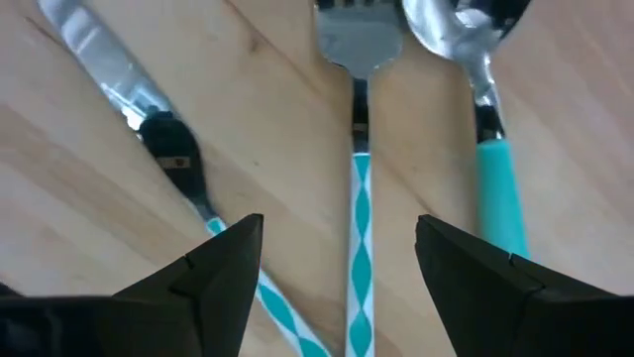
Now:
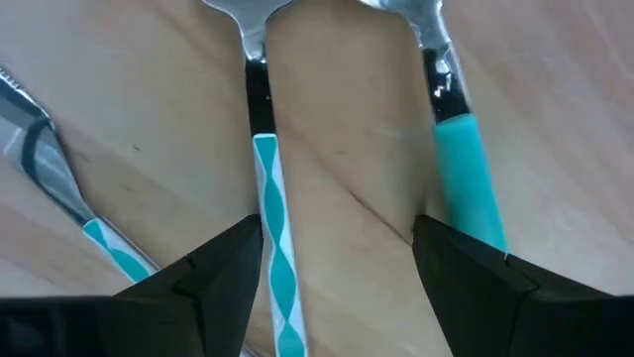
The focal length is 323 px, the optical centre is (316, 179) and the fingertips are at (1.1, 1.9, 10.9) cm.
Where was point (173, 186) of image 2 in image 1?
[280, 194]
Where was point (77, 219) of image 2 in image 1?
[204, 218]
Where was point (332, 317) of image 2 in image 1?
[395, 312]
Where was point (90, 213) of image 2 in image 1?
[213, 213]
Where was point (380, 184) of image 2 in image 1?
[443, 195]
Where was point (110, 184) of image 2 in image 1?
[231, 191]
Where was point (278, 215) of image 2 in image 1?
[365, 216]
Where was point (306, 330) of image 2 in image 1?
[373, 323]
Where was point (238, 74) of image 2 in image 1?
[345, 109]
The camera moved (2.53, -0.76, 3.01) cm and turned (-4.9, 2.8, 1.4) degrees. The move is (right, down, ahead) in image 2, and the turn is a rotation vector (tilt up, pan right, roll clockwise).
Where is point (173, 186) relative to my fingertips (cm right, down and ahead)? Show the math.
Match in image 1: (280, 194)
Lens distortion: small
With the camera's turn undone = (280, 194) rotated by (4.9, -2.8, -1.4) degrees = (264, 167)
Disparity in x = 264 − 173 = 91 px
Pixels from centre = 264 − 316 = -52 px
Depth = (focal length × move right − pixels from centre × move ahead) ÷ disparity = (323 × 2.53 − (-52) × 3.01) ÷ 91 = (817.19 − (-156.52)) ÷ 91 = 973.71 ÷ 91 = 10.7 cm
Right of the camera = (x − centre x) × depth ÷ focal length = (173 − 316) × 10.7 ÷ 323 = -4.7 cm
Down from the camera = (y − centre y) × depth ÷ focal length = (186 − 179) × 10.7 ÷ 323 = 0.2 cm
Offset = (right, down, depth) − fingertips = (-4.7, 0.2, 10.7) − (1.1, 1.9, 10.9) = (-5.8, -1.7, -0.2) cm
If I closed now, would that point be between the fingertips? no
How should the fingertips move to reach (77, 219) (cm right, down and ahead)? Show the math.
Match in image 1: (204, 218)
Lens distortion: small
With the camera's turn undone = (204, 218) rotated by (4.9, -2.8, -1.4) degrees = (188, 194)
Disparity in x = 188 − 77 = 111 px
Pixels from centre = 188 − 316 = -128 px
Depth = (focal length × move right − pixels from centre × move ahead) ÷ disparity = (323 × 2.53 − (-128) × 3.01) ÷ 111 = (817.19 − (-385.28)) ÷ 111 = 1202.47 ÷ 111 = 10.8 cm
Right of the camera = (x − centre x) × depth ÷ focal length = (77 − 316) × 10.8 ÷ 323 = -8.0 cm
Down from the camera = (y − centre y) × depth ÷ focal length = (219 − 179) × 10.8 ÷ 323 = 1.3 cm
Offset = (right, down, depth) − fingertips = (-8.0, 1.3, 10.8) − (1.1, 1.9, 10.9) = (-9.1, -0.6, -0.1) cm
If I closed now, would that point be between the fingertips? no
